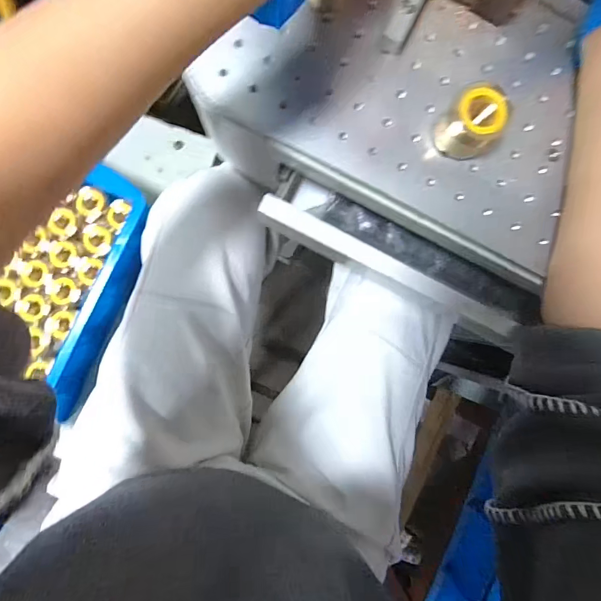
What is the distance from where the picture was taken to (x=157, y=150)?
0.572 metres

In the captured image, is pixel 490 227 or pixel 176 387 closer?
pixel 490 227

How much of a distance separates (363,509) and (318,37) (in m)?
0.434

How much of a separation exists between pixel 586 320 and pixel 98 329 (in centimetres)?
50.1

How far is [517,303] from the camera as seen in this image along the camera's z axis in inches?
13.41

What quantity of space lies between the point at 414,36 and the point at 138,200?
34.0 cm

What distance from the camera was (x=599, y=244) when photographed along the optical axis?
0.272 meters

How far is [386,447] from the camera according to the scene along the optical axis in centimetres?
40.4

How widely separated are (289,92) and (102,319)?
35.2cm

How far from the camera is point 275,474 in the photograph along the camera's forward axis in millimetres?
437

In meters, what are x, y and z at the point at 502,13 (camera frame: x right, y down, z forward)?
(0.155, -0.220, 0.292)

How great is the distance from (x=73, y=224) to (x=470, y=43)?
47.9 cm

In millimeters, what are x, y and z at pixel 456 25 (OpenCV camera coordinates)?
(122, -213, 295)

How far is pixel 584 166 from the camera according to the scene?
0.277 meters

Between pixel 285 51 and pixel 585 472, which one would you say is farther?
pixel 285 51

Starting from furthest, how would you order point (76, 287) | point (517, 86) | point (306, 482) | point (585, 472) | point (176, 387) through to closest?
point (76, 287), point (306, 482), point (176, 387), point (517, 86), point (585, 472)

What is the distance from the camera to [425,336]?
42.1 cm

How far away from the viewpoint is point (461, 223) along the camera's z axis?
0.297m

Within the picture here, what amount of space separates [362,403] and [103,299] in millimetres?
335

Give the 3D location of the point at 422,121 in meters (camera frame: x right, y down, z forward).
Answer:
(0.094, -0.137, 0.291)

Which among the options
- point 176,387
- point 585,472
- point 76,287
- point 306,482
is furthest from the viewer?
point 76,287

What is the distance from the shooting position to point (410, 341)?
16.09 inches

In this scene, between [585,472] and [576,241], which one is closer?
[585,472]
